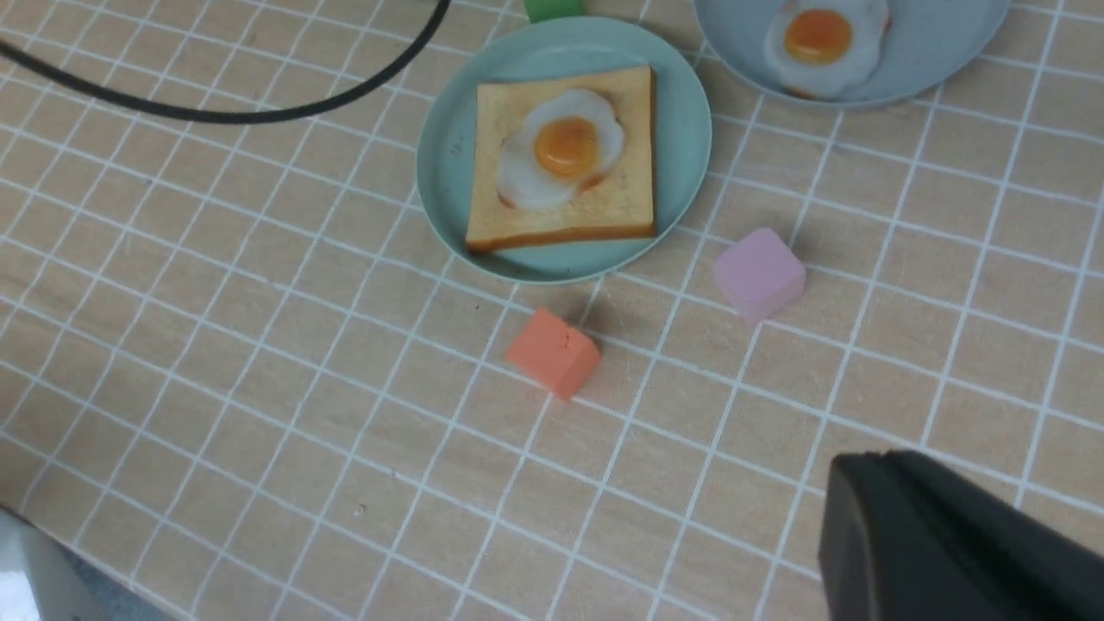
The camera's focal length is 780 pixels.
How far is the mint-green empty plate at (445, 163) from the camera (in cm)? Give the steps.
Actual size ≈ 19.1 cm
Opposite edges: (417, 177), (712, 123)
Size in pixels = √((712 - 417)² + (177 - 123)²) = 300 px
Depth = focal length × actual size / size in pixels = 780 × 19.1 / 300 = 49.7 cm
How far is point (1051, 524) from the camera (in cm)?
37.9
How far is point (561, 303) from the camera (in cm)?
48.2
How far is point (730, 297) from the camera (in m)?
0.437
